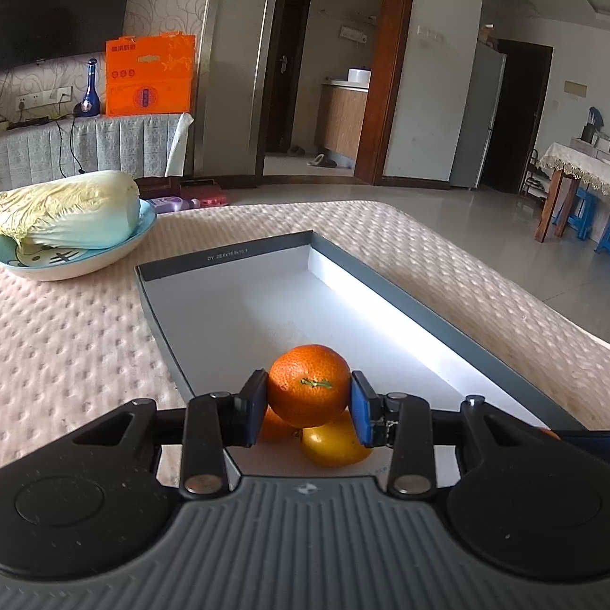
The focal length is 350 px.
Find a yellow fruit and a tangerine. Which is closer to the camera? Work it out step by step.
Yellow fruit: pixel (332, 445), depth ≈ 16.2 cm
Tangerine: pixel (308, 380), depth ≈ 13.7 cm
Depths: 13.7 < 16.2
Closer: tangerine
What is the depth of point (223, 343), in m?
0.252
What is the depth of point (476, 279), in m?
0.400
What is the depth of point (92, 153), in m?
1.294
